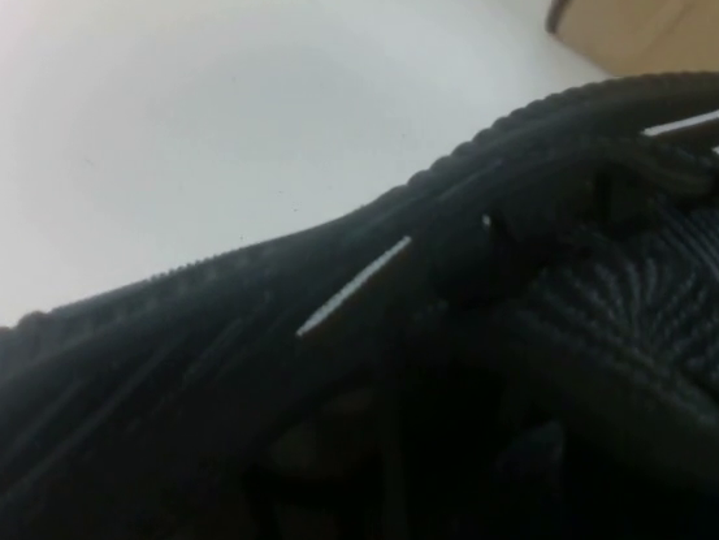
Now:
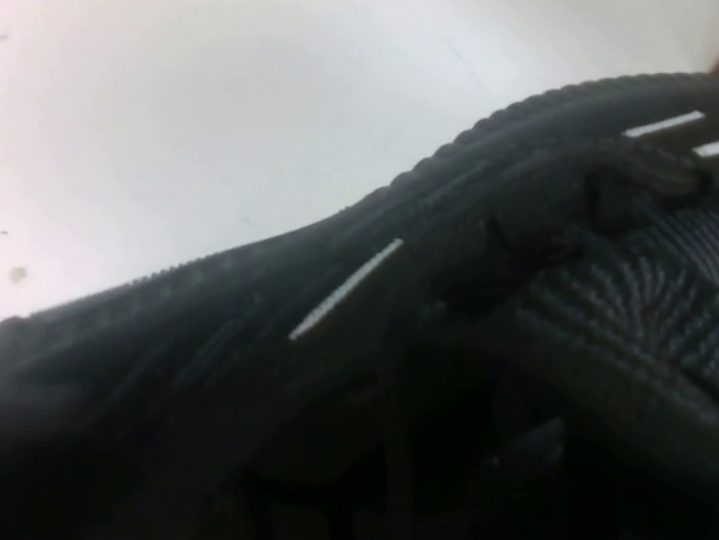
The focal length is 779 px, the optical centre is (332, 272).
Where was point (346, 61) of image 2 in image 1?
[200, 5]
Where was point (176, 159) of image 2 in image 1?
[22, 101]
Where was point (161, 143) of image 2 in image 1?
[7, 85]
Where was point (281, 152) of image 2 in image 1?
[132, 97]
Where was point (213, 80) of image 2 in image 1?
[63, 20]
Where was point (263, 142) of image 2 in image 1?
[114, 86]
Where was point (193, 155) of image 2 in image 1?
[40, 98]
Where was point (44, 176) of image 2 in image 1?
out of view
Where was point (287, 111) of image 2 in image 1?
[140, 54]
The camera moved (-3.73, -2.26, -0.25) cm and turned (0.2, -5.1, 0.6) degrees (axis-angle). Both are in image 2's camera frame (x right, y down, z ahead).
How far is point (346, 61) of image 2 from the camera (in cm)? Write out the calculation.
Same point in image 1: (200, 5)
Lens distortion: small
Without the rotation = (200, 5) rotated by (-0.2, 5.1, -0.6) degrees = (268, 12)
Disparity in x = 268 - 346 = -78 px
Pixels from centre = 268 - 332 = -64 px
Depth = (focal length · move right - pixels from centre · move ahead) / disparity = (779 · (-3.73) - (-64) · (-0.25)) / (-78) = (-2905.67 - 16) / (-78) = -2921.67 / (-78) = 37.5 cm
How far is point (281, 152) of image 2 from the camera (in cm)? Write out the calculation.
Same point in image 1: (132, 97)
Lens distortion: small
Without the rotation = (132, 97) rotated by (-0.2, 5.1, -0.6) degrees = (203, 105)
Disparity in x = 203 - 281 = -78 px
Pixels from centre = 203 - 332 = -129 px
Depth = (focal length · move right - pixels from centre · move ahead) / disparity = (779 · (-3.73) - (-129) · (-0.25)) / (-78) = (-2905.67 - 32.25) / (-78) = -2937.92 / (-78) = 37.7 cm
